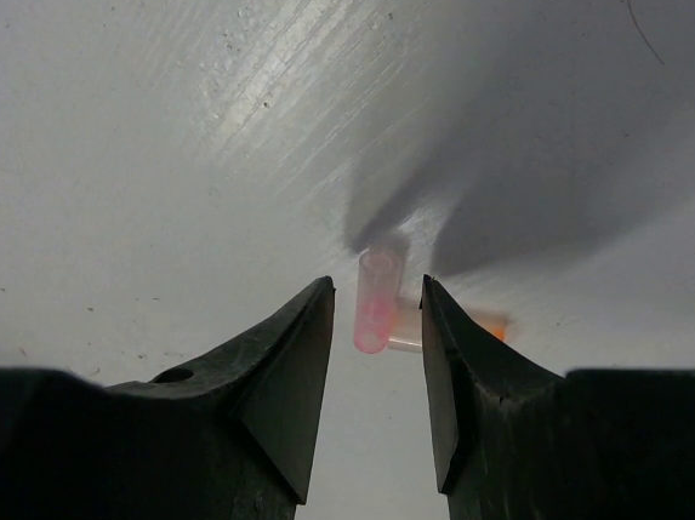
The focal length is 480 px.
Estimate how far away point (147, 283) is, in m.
0.19
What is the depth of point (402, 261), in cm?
15.7
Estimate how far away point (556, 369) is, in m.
0.17
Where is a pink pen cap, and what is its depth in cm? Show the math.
Location: (376, 286)
Edges: (357, 298), (396, 301)
Span in pixels = sqrt((396 - 357)^2 + (301 - 298)^2) = 39 px
Real span ≈ 1.4 cm
Distance = focal length * real span / span in pixels = 480 * 1.4 / 39 = 17.2 cm
